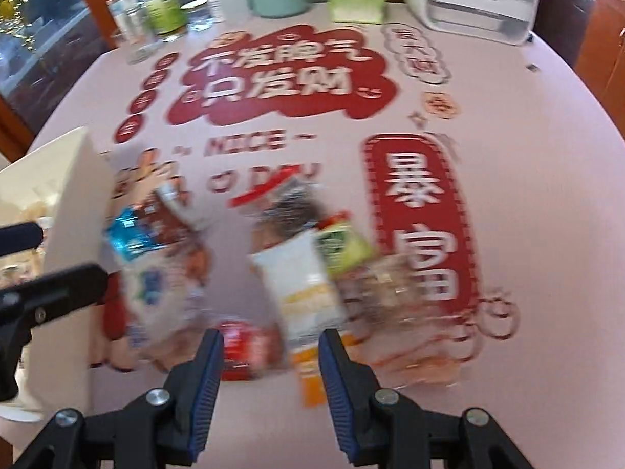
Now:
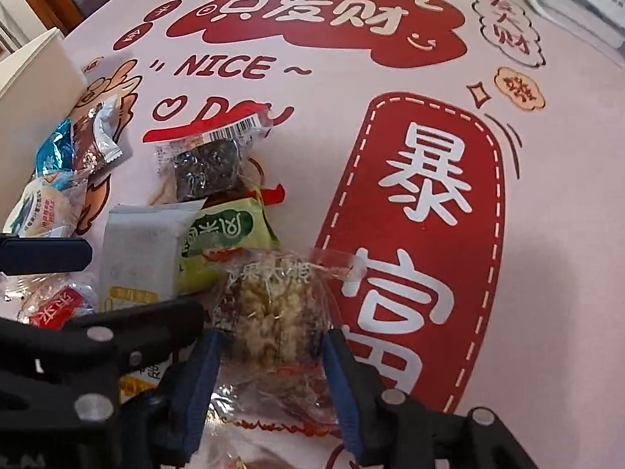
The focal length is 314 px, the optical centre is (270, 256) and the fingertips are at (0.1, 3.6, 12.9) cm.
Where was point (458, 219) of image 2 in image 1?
[438, 198]
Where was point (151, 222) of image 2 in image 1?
[291, 252]
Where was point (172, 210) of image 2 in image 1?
[295, 242]
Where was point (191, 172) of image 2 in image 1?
[288, 216]
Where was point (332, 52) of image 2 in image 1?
[318, 117]
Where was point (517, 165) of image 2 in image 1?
[456, 156]
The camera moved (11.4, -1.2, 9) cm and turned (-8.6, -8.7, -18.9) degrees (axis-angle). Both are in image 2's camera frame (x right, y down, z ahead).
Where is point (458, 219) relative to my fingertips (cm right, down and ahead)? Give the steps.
Same point in image 1: (438, 198)
Lens distortion: too large to triangulate
Estimated depth ~ 14.4 cm
Right of the camera ~ 10.0 cm
Down from the camera ~ -1.9 cm
From the fingertips = (right, down, depth) - fingertips = (10.0, -1.9, 14.4) - (0.1, 3.6, 12.9) = (9.9, -5.5, 1.5) cm
Between the fingers? no
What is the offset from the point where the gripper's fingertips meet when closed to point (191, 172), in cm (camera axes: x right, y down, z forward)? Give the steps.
Same point in image 1: (288, 216)
Lens distortion: small
Corrected for the turn = (288, 216) rotated by (8.6, 8.7, 18.9) degrees = (358, 183)
Parallax in x = 358 - 191 = 167 px
Pixels from centre = 358 - 270 = 88 px
Depth = (focal length * move right - pixels from centre * move ahead) / parallax = (314 * 11.4 - 88 * 9) / 167 = (3579.6 - 792) / 167 = 2787.6 / 167 = 16.7 cm
Right of the camera ~ -4.4 cm
Down from the camera ~ -4.7 cm
From the fingertips = (right, down, depth) - fingertips = (-4.4, -4.7, 16.7) - (0.1, 3.6, 12.9) = (-4.5, -8.3, 3.8) cm
Between the fingers? no
